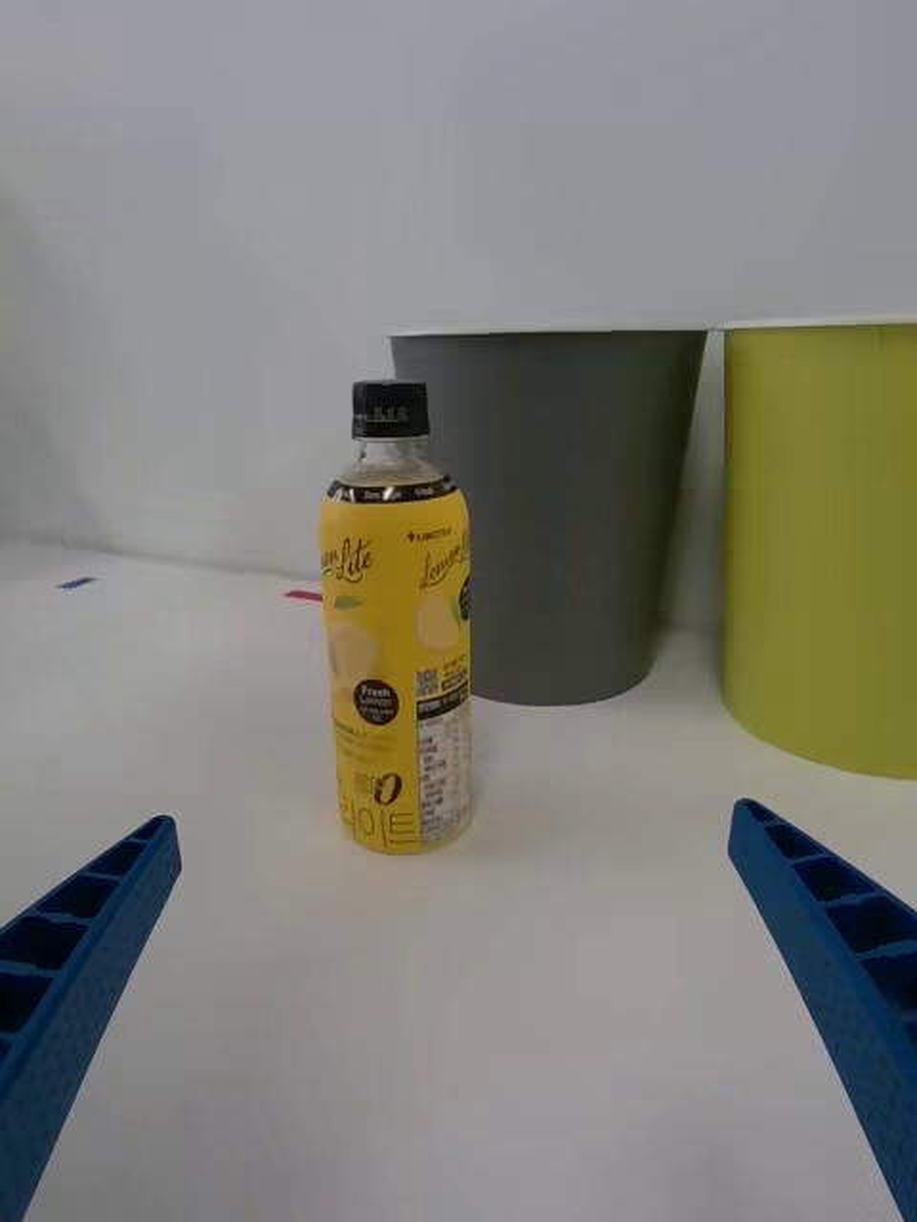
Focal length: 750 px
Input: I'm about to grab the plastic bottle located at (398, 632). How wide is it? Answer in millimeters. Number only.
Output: 60
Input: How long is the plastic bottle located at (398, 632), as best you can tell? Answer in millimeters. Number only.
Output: 205
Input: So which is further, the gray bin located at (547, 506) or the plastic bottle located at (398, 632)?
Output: gray bin
